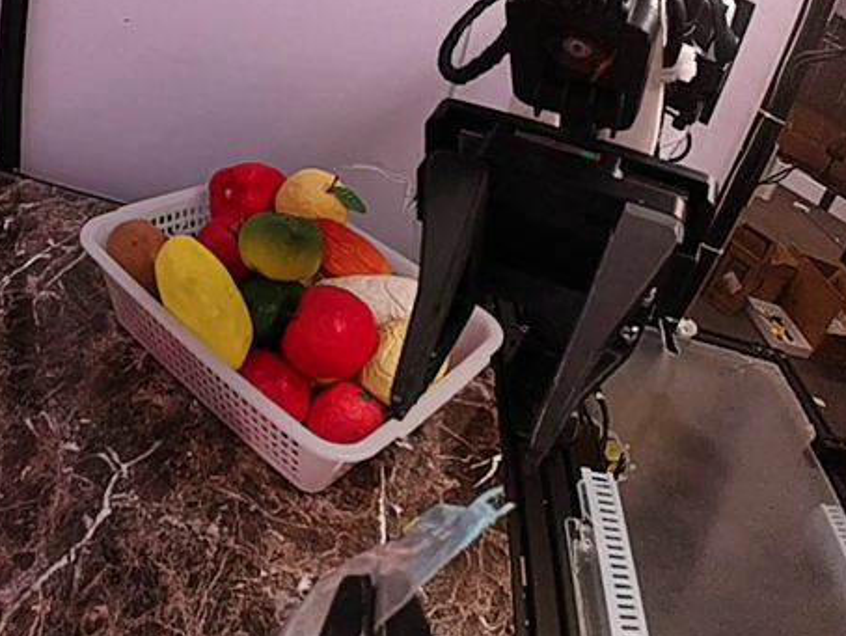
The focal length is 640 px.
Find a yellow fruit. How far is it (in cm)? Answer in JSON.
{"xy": [200, 293], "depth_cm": 48.8}
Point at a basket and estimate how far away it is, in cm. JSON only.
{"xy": [217, 383], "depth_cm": 49.5}
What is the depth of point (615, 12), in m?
0.129
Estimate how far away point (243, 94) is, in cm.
79.7
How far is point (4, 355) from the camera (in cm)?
53.1
